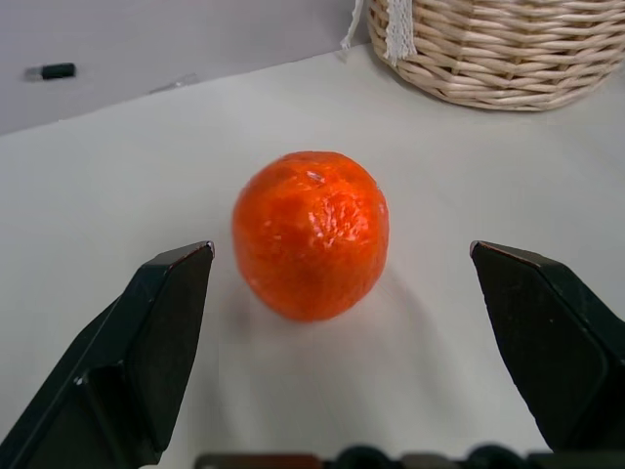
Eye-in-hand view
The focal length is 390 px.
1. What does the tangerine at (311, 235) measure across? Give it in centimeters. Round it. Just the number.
6
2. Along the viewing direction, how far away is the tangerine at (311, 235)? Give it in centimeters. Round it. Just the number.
14
